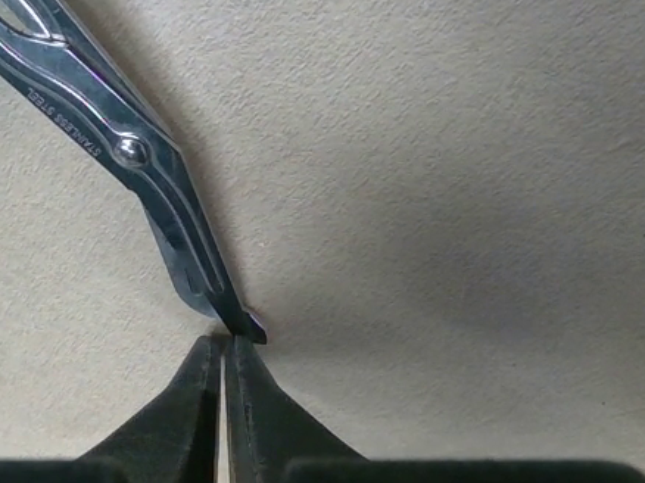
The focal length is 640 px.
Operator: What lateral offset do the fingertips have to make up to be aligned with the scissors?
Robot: 3.0 cm left
